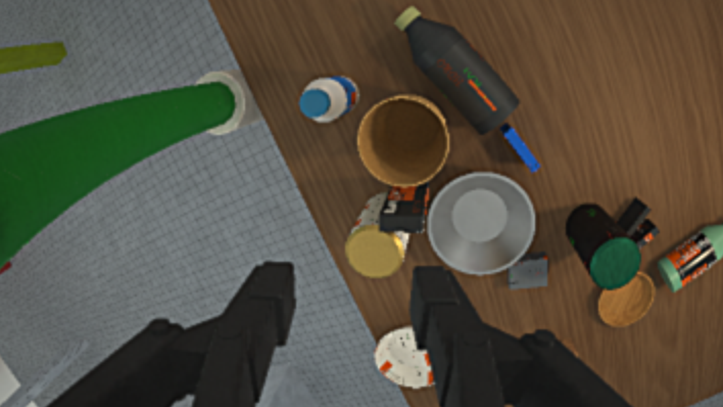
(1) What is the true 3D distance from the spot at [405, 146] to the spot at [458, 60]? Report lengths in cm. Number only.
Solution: 13.8
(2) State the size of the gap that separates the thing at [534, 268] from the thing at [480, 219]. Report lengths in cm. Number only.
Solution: 1.6
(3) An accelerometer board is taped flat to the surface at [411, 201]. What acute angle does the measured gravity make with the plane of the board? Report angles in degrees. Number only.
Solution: 0
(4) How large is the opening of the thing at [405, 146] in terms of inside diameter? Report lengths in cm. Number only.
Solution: 8.5
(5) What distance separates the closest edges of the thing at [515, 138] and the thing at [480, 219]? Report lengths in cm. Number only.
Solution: 2.3
